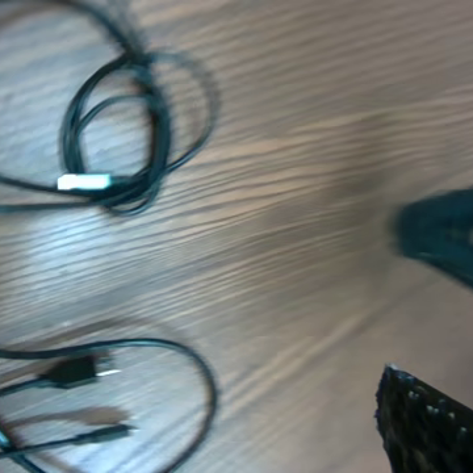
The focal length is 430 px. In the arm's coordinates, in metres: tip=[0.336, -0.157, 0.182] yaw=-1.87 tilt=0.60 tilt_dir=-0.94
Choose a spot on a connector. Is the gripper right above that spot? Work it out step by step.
Connector: pixel (80, 369)
Spot straight below the gripper: (77, 292)
Error right in the image ≈ 0.002 m
Error up in the image ≈ -0.048 m
Image right, in the arm's axes = (cos(yaw), sin(yaw)) = (cos(-1.87), sin(-1.87)) = (-0.295, -0.956)
Image up, in the arm's axes = (-sin(yaw), cos(yaw)) = (0.956, -0.295)
Move = error right * image right + error up * image up = 0.002 * (-0.295, -0.956) + (-0.048) * (0.956, -0.295) = (-0.046, 0.012) m
Goal = tip + move = (0.336, -0.157) + (-0.046, 0.012) = (0.290, -0.145) m
Length of the move = sqrt((-0.046)^2 + 0.012^2) = 0.048 m
Lined up (within 0.02 m)? 0.048 >= 0.02, so no
